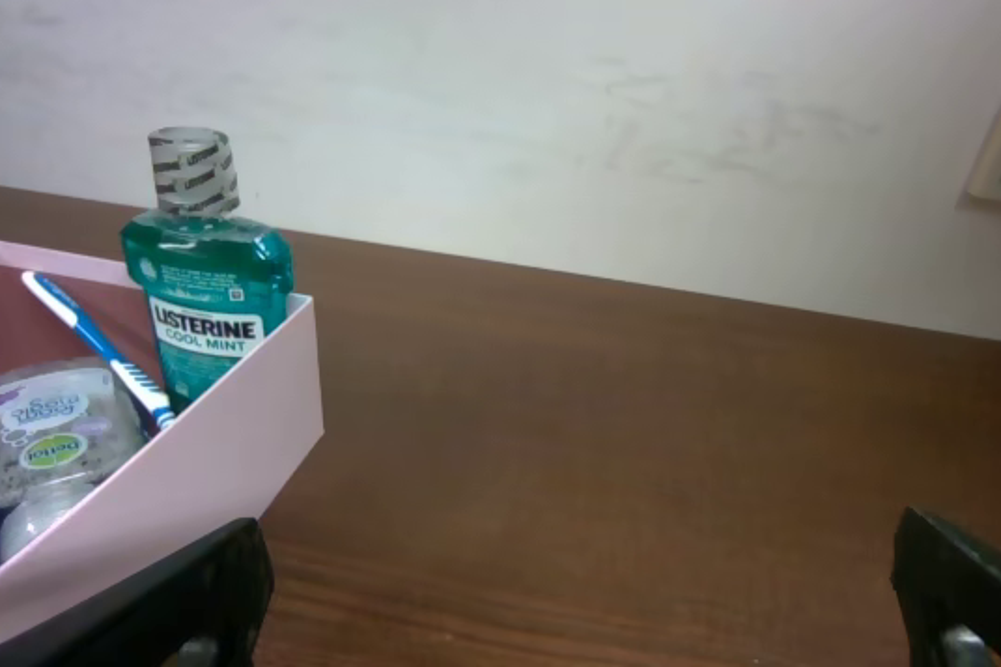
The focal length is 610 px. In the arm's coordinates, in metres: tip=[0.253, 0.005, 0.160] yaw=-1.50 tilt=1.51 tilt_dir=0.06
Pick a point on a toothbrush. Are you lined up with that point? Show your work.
Toothbrush: pixel (49, 294)
Where the gripper would land if it went straight down: below the picture
Gap right in the picture ~ -0.269 m
Gap up in the picture ~ 0.229 m
Picture right, in the arm's axes = (cos(yaw), sin(yaw)) = (cos(-1.50), sin(-1.50)) = (0.071, -0.997)
Picture up, in the arm's axes = (-sin(yaw), cos(yaw)) = (0.997, 0.071)
Move = gap right * picture right + gap up * picture up = -0.269 * (0.071, -0.997) + 0.229 * (0.997, 0.071) = (0.209, 0.284) m
Goal = tip + move = (0.253, 0.005) + (0.209, 0.284) = (0.462, 0.289) m
Distance to move = sqrt(0.209**2 + 0.284**2) = 0.353 m
Lined up (within 0.02 m)? 0.353 >= 0.02, so no
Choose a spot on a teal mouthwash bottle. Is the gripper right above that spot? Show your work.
Teal mouthwash bottle: pixel (206, 258)
Where the gripper would land if it went straight down: below the picture
Gap right in the picture ~ -0.158 m
Gap up in the picture ~ 0.191 m
Picture right, in the arm's axes = (cos(yaw), sin(yaw)) = (cos(-1.50), sin(-1.50)) = (0.071, -0.997)
Picture up, in the arm's axes = (-sin(yaw), cos(yaw)) = (0.997, 0.071)
Move = gap right * picture right + gap up * picture up = -0.158 * (0.071, -0.997) + 0.191 * (0.997, 0.071) = (0.179, 0.171) m
Goal = tip + move = (0.253, 0.005) + (0.179, 0.171) = (0.432, 0.176) m
Distance to move = sqrt(0.179**2 + 0.171**2) = 0.248 m
Lined up (within 0.02 m)? 0.248 >= 0.02, so no
